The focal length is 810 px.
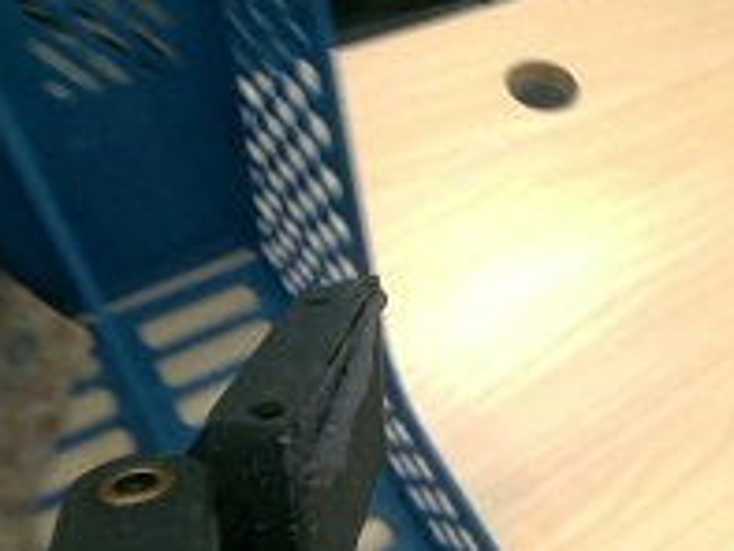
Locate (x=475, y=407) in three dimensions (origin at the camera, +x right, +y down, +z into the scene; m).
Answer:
(0.055, 0.067, 0.406)

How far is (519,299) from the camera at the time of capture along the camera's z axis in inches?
17.50

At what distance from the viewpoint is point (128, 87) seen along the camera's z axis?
346 millimetres

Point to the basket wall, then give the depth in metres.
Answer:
(273, 117), 0.322 metres

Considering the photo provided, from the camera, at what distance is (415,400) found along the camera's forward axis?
40.9 centimetres

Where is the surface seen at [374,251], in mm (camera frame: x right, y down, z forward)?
(6, -13, 463)

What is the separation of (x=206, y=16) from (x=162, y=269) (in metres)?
0.159

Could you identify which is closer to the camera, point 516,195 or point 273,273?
point 273,273

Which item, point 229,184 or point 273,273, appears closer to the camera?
point 229,184

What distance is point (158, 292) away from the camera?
44.7cm

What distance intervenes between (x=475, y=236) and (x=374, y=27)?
3.778 feet

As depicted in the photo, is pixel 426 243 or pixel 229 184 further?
pixel 426 243

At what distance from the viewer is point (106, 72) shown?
0.337m

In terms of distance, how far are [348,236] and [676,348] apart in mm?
227

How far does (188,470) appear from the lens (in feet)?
0.244

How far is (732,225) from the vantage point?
1.566 feet

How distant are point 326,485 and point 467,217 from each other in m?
0.409

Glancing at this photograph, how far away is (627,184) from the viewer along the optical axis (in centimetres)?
49.5
